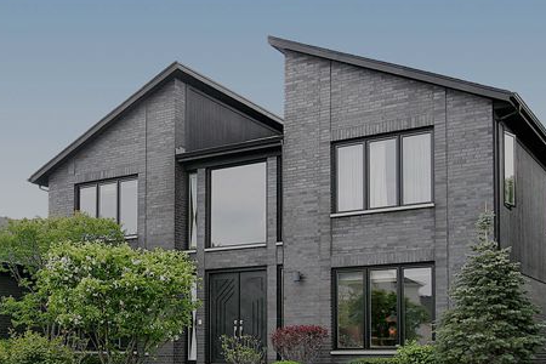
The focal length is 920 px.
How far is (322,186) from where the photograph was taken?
20.9 m

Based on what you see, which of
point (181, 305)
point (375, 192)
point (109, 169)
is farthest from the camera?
point (109, 169)

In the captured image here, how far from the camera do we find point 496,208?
1866 cm

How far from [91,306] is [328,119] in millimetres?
7600

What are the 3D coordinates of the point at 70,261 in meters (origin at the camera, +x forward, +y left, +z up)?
(16.38, 3.59, -1.41)

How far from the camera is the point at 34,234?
22.6 m

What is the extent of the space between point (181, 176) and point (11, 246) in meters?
4.58

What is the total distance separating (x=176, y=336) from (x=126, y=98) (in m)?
9.39

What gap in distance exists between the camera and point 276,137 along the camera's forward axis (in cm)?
2182

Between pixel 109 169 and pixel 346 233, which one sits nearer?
pixel 346 233

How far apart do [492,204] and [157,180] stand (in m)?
9.26

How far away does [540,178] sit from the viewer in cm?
2308

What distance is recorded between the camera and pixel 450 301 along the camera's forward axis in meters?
18.6

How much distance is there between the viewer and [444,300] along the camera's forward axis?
1882 centimetres

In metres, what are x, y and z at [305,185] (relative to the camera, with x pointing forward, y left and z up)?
(21.15, -0.74, -0.07)

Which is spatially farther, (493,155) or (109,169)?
(109,169)

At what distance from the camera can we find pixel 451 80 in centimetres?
1915

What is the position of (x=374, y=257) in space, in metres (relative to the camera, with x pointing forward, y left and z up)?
(19.92, -2.19, -1.64)

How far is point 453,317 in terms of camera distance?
16.7 meters

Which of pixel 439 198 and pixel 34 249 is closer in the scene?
pixel 439 198

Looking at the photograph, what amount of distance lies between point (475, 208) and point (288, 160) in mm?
4761

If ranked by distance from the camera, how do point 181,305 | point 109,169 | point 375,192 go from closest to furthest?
point 181,305
point 375,192
point 109,169

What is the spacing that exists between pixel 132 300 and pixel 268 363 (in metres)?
6.12
